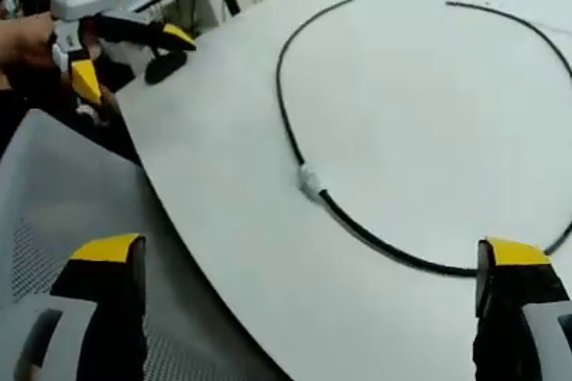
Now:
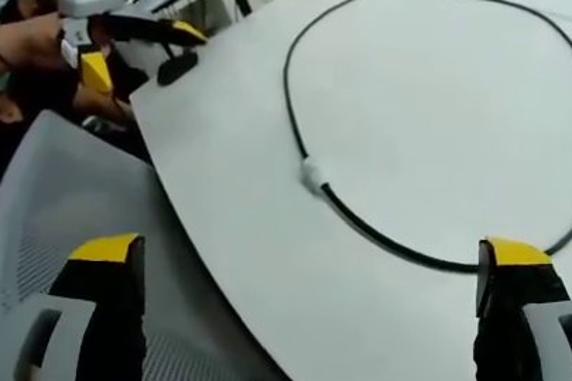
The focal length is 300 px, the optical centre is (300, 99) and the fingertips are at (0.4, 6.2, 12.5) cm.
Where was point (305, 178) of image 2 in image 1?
[303, 185]
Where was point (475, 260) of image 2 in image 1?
[473, 263]
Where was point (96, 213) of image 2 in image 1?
[86, 214]
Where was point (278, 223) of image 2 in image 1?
[275, 229]
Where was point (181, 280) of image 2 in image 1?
[174, 281]
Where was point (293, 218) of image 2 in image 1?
[288, 221]
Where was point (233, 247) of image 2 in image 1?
[230, 252]
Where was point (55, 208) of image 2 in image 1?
[46, 208]
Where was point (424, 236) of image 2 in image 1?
[418, 241]
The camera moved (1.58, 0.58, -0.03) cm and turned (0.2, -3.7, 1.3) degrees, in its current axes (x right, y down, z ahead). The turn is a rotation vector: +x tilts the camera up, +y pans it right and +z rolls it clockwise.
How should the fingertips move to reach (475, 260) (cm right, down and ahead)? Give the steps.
Same point in image 1: (473, 263)
Lens distortion: too large to triangulate
Depth by eye ~ 16.2 cm
Right of the camera ~ 12.3 cm
Down from the camera ~ 11.3 cm
Offset = (right, down, depth) - fingertips = (12.3, 11.3, 16.2) - (0.4, 6.2, 12.5) = (11.9, 5.1, 3.7) cm
Between the fingers? no
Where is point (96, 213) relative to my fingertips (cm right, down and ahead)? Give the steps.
Same point in image 1: (86, 214)
Lens distortion: too large to triangulate
Depth by eye ~ 24.4 cm
Right of the camera ~ -21.3 cm
Down from the camera ~ 12.0 cm
Offset = (right, down, depth) - fingertips = (-21.3, 12.0, 24.4) - (0.4, 6.2, 12.5) = (-21.7, 5.8, 11.9) cm
Between the fingers? no
